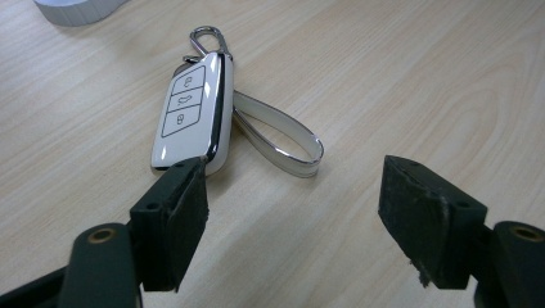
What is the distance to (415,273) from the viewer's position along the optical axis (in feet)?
0.409

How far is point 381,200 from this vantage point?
0.097 meters

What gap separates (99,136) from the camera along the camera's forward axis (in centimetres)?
15.8

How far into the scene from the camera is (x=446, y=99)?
6.81 inches

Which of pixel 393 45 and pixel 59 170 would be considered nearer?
pixel 59 170

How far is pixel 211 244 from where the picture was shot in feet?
0.427

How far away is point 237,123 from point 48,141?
107 mm

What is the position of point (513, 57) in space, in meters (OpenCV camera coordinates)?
(0.167, -0.067, 0.192)

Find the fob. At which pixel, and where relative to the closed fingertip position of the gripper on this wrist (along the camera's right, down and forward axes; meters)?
(189, 112), offset (-0.051, -0.028, 0.025)

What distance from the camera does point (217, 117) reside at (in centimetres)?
13.4

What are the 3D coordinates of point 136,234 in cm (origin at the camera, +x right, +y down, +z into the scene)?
(-3.2, 1.9, 6.6)

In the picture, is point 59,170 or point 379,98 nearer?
point 59,170

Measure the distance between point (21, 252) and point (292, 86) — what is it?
16.3cm

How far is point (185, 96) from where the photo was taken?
143 millimetres

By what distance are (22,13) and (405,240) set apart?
0.291 metres

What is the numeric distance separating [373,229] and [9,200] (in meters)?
0.181

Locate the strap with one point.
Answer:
(283, 145)

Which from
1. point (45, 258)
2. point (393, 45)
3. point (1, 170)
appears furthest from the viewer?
point (393, 45)

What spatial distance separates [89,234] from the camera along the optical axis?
6.4cm
